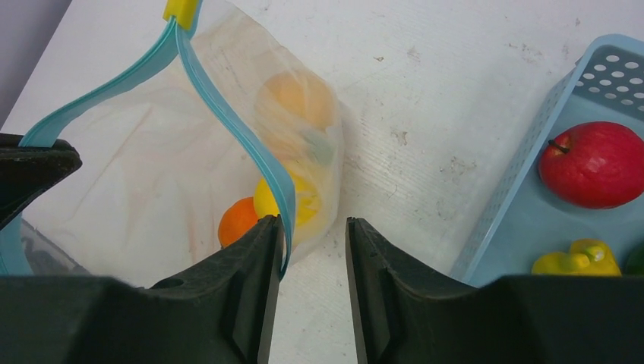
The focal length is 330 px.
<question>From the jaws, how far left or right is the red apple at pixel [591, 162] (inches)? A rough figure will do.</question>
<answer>Right by 9in.</answer>
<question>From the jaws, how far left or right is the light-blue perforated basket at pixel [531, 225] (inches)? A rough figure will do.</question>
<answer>Right by 9in.</answer>
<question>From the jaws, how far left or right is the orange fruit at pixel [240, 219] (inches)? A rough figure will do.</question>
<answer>Left by 3in.</answer>
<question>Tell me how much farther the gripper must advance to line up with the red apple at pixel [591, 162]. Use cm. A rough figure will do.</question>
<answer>10cm.</answer>
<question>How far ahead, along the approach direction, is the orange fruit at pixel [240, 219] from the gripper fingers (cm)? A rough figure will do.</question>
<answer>10cm.</answer>
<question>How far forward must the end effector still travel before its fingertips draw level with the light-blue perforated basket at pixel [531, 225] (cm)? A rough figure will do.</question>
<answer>10cm.</answer>
